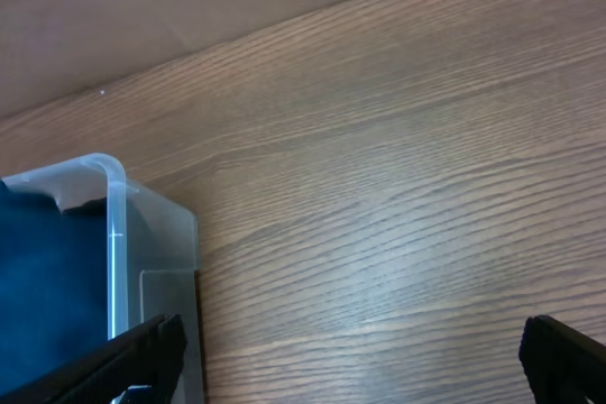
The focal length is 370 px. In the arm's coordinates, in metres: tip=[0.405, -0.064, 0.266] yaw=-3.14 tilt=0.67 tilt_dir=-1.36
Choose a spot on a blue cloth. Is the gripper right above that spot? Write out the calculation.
Blue cloth: pixel (37, 235)
Where the gripper would land: (397, 298)
Gap right in the picture ≈ -0.353 m
Gap up in the picture ≈ 0.058 m
Picture right, in the arm's axes = (cos(yaw), sin(yaw)) = (cos(-3.14), sin(-3.14)) = (-1.000, -0.002)
Picture up, in the arm's axes = (-sin(yaw), cos(yaw)) = (0.002, -1.000)
Move = gap right × picture right + gap up × picture up = -0.353 × (-1.000, -0.002) + 0.058 × (0.002, -1.000) = (0.353, -0.057) m
Target = tip + move = (0.405, -0.064) + (0.353, -0.057) = (0.758, -0.121) m
Length of the move = √(0.353² + (-0.057)²) = 0.358 m
Lined up (within 0.02 m)? 0.358 ≥ 0.02, so no
